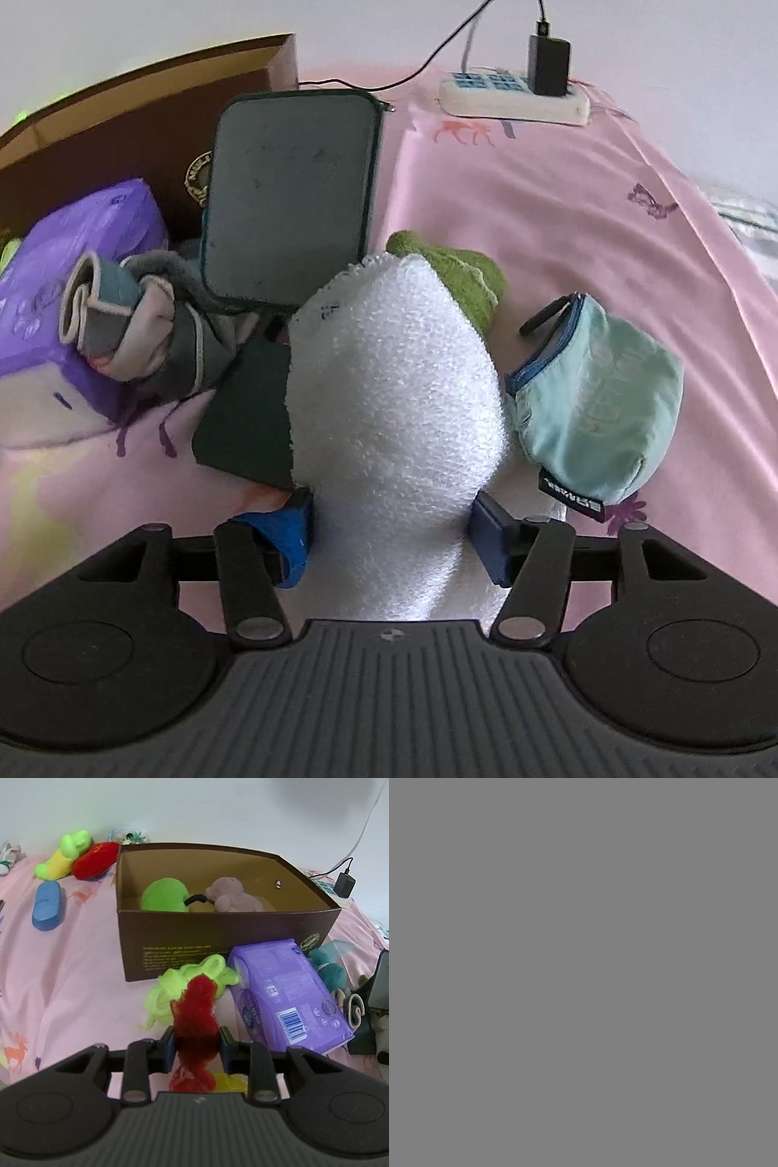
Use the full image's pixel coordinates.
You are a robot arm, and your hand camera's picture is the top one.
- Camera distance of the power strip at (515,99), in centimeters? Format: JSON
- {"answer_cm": 39.3}
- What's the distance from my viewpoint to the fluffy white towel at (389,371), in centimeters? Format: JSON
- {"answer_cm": 11.2}
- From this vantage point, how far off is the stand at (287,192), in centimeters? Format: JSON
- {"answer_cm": 14.8}
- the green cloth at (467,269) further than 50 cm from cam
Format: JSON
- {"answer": false}
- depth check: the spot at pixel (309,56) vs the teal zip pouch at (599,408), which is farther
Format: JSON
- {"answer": "spot at pixel (309,56)"}
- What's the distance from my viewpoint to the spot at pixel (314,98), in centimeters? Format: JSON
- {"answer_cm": 13.5}
